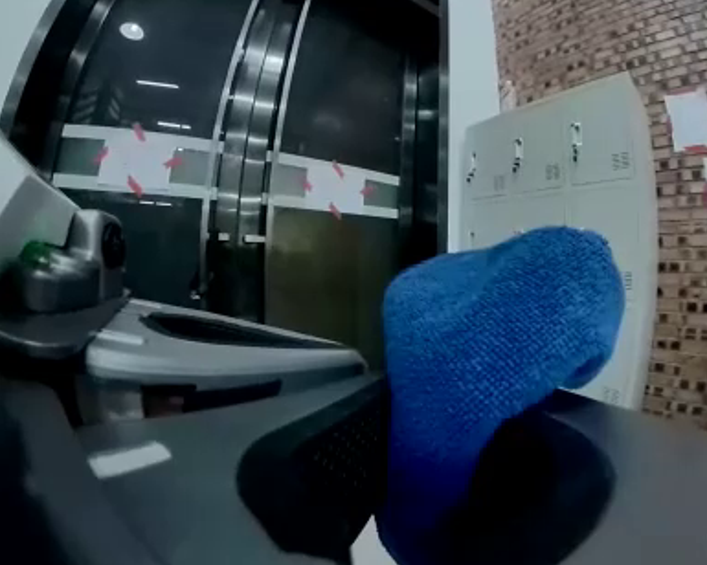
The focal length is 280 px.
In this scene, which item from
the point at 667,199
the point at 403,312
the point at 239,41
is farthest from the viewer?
the point at 239,41

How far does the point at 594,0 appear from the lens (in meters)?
0.700

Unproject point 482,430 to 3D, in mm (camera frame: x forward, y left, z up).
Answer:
(67, -32, -42)

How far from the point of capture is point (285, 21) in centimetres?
106.5

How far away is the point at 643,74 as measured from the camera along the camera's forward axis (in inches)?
24.42

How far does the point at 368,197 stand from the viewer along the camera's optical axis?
1396mm

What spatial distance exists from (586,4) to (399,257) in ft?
6.615

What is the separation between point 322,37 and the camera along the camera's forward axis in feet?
3.798

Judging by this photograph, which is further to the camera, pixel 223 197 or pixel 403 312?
pixel 223 197

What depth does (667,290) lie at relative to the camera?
0.736 metres

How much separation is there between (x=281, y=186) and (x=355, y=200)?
0.365 meters

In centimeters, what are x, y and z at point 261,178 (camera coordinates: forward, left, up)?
(117.2, 41.2, 43.2)

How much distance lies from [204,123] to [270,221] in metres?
0.508

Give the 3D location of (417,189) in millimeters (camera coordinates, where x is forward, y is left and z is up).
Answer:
(1452, -343, 515)

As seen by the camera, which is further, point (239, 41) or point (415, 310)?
point (239, 41)

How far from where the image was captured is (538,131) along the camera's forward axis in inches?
35.86

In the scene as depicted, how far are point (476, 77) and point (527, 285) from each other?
6.444 feet

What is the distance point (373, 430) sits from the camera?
92 mm

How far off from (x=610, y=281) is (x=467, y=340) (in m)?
0.046

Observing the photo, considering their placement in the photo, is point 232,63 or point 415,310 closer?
point 415,310

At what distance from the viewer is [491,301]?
6.9 centimetres

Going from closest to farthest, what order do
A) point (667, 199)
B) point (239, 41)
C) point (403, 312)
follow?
point (403, 312), point (667, 199), point (239, 41)

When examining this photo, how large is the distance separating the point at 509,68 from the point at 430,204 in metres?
1.267
